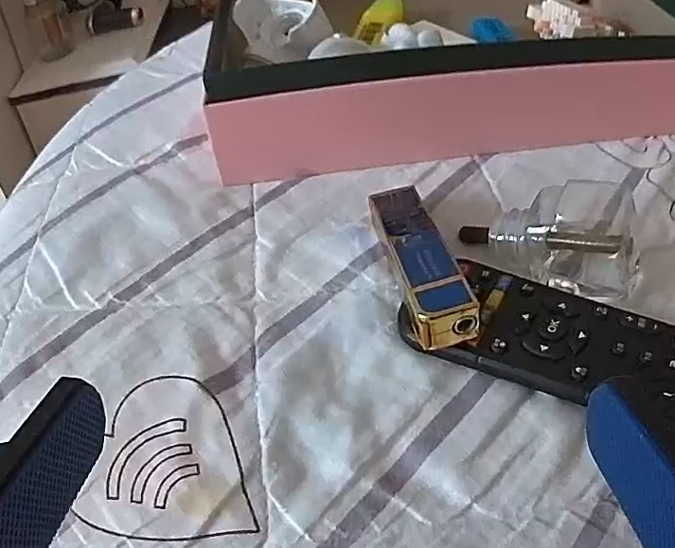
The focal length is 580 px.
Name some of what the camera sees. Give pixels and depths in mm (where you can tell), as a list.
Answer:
- black remote (619, 354): 177 mm
- striped quilt (316, 538): 156 mm
- clear glass bottle (571, 240)
- pink box (467, 112): 257 mm

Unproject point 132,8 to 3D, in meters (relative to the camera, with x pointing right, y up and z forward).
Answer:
(-0.437, 0.550, 1.085)

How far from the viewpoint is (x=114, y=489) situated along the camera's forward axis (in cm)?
16.9

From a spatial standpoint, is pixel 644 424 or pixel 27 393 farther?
pixel 27 393

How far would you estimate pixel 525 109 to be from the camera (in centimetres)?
25.9

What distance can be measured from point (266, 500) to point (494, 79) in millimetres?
198

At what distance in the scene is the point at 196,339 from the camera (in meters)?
0.21

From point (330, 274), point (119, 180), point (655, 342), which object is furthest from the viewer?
point (119, 180)

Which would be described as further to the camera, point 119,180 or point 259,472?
point 119,180

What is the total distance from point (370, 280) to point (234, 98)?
0.326 feet

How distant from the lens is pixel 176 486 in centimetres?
16.9

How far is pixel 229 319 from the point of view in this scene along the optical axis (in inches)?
8.46

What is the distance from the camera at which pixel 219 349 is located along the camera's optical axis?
205 millimetres

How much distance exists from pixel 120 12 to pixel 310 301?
112.6 cm

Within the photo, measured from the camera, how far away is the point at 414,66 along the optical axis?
0.790ft

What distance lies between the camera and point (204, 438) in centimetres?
18.1

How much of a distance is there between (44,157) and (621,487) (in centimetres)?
33.1

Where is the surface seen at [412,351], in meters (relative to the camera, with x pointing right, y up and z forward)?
(0.026, -0.027, 0.199)
